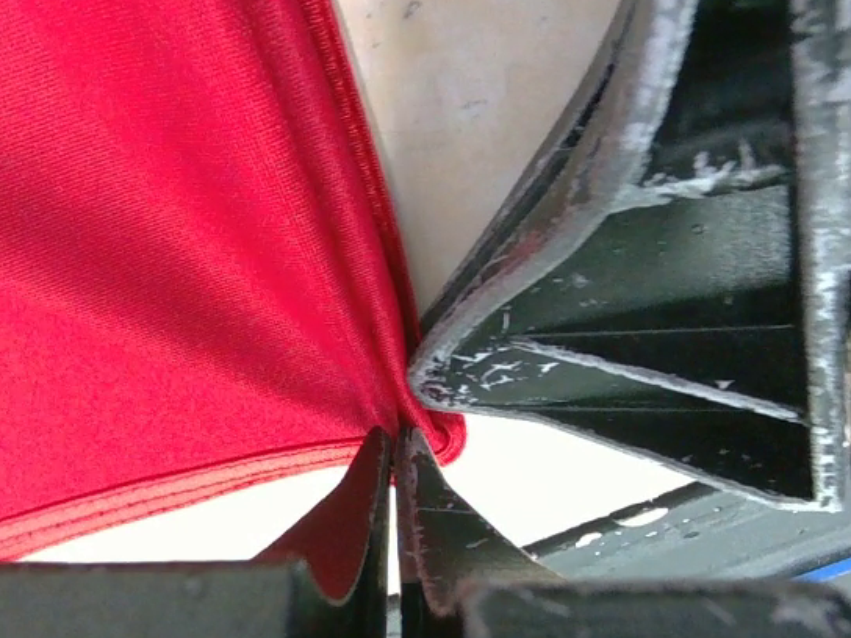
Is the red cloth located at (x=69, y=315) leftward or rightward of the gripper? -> left
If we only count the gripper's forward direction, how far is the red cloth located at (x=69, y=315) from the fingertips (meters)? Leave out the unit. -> 0.015
